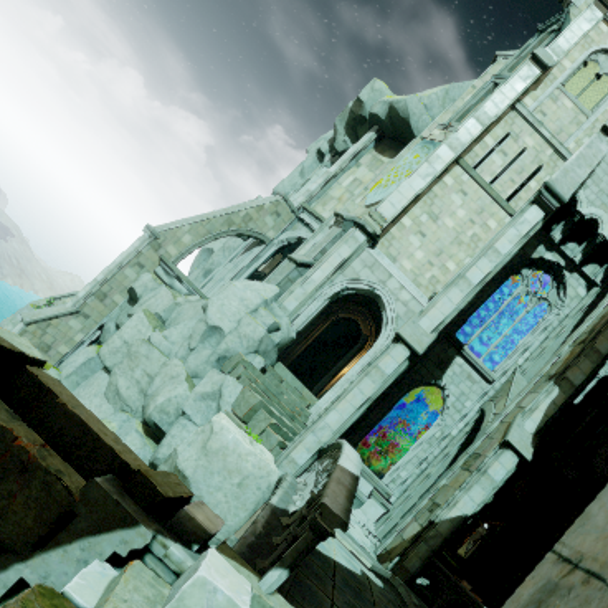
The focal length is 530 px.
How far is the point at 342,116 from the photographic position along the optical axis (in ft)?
107

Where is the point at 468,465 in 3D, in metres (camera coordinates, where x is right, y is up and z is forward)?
(4.98, -4.86, 14.93)

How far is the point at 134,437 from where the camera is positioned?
18.3 metres

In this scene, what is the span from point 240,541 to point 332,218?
1798 centimetres

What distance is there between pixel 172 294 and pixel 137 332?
7.52 feet

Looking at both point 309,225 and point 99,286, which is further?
point 309,225

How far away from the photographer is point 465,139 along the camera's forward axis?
2174 cm

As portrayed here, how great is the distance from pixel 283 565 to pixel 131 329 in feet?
59.2

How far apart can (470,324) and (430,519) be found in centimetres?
995

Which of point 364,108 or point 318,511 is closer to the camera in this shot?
point 318,511

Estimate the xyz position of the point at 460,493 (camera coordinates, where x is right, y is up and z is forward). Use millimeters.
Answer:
(4310, -5211, 13559)

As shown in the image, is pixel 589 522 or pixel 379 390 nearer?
pixel 589 522

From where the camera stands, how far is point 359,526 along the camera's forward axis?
17699mm

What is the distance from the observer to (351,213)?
2250cm

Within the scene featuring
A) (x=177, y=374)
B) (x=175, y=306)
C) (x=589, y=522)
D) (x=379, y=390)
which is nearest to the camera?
(x=589, y=522)

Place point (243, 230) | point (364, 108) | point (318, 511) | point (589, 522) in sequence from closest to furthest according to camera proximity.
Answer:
point (589, 522) → point (318, 511) → point (243, 230) → point (364, 108)

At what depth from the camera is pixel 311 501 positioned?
23.0 feet

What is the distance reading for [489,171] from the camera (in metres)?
22.0

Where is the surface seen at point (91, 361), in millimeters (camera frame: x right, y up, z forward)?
(-8470, -2498, 22950)

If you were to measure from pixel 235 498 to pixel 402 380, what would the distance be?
914cm

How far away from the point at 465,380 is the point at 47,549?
1778cm

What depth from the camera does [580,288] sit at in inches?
812

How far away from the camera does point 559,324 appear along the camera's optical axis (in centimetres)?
2018
